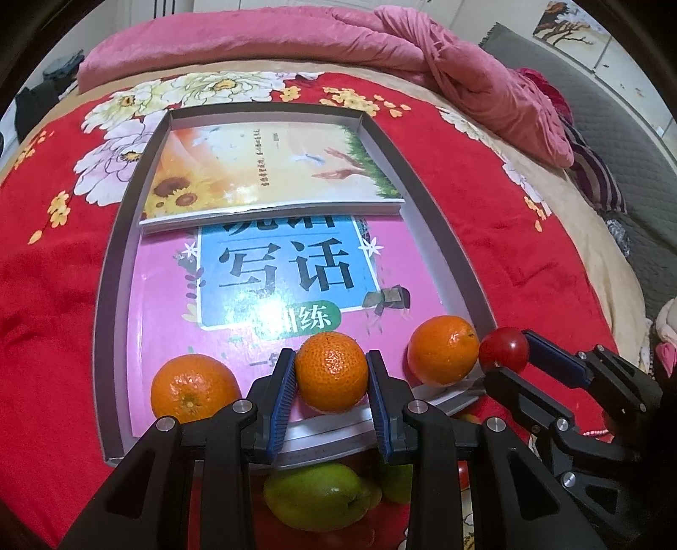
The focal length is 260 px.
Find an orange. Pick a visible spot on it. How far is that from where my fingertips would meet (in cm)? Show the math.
Where the fingertips would meet: pixel (332, 357), depth ≈ 13.1 cm
Orange: pixel (331, 371), depth ≈ 10.1 cm
Ahead = object depth - fingertip depth = 10.1 - 13.1 = -3.0 cm
Right of the fingertips ≈ 0.0 cm
Down from the fingertips ≈ -0.2 cm
Straight-line distance = sqrt(ahead^2 + right^2 + down^2) = sqrt((-3.0)^2 + 0.0^2 + (-0.2)^2) = 3.0 cm
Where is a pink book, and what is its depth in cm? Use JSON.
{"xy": [271, 296], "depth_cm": 15.0}
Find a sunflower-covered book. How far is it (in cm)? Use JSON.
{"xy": [262, 169], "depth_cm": 18.9}
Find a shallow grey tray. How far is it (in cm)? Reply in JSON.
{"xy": [110, 270], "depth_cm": 10.7}
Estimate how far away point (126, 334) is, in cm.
11.4
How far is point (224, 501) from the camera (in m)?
0.041
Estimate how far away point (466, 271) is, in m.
0.166
